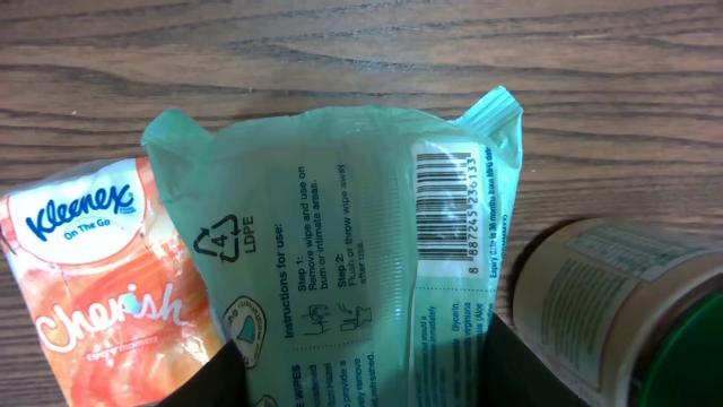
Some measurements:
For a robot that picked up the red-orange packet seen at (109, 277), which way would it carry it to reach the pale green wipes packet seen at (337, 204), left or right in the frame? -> right
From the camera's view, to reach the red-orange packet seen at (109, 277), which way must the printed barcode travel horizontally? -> left
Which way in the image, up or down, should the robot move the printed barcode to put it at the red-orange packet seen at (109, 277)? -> down
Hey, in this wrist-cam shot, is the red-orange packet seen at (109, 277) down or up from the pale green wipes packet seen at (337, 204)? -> down
